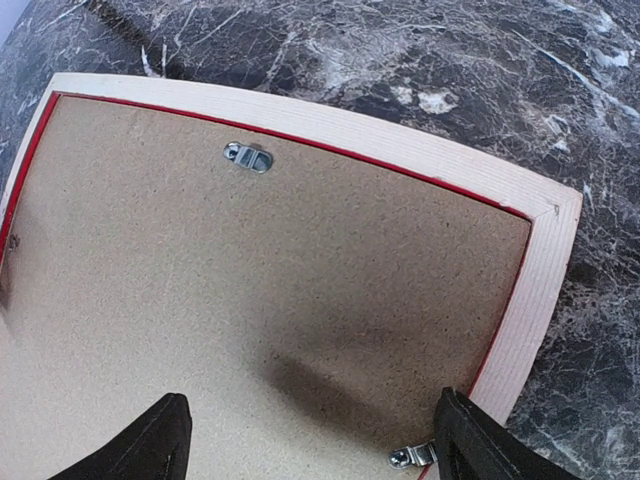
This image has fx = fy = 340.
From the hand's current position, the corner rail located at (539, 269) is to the right.
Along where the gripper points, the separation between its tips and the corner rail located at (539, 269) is 3.0 centimetres.
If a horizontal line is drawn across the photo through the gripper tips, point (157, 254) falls above it.
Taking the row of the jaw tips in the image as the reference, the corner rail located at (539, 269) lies above it.
